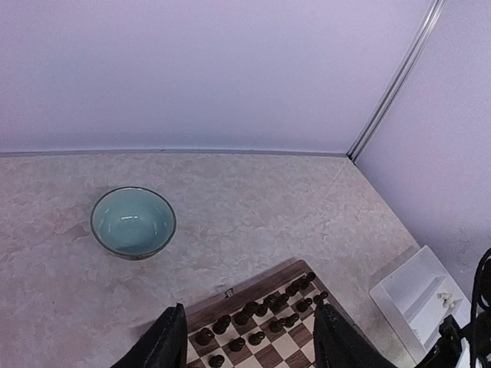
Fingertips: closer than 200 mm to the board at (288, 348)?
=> nope
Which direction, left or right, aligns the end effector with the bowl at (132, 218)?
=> left
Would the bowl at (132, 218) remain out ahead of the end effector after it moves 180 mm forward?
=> yep
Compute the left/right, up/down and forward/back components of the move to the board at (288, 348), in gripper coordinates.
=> 56 mm to the right, 247 mm down, 123 mm forward
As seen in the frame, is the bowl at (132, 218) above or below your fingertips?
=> above
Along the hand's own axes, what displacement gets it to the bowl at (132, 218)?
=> 171 mm to the left, 127 mm down, 259 mm forward
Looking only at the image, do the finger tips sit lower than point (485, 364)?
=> nope
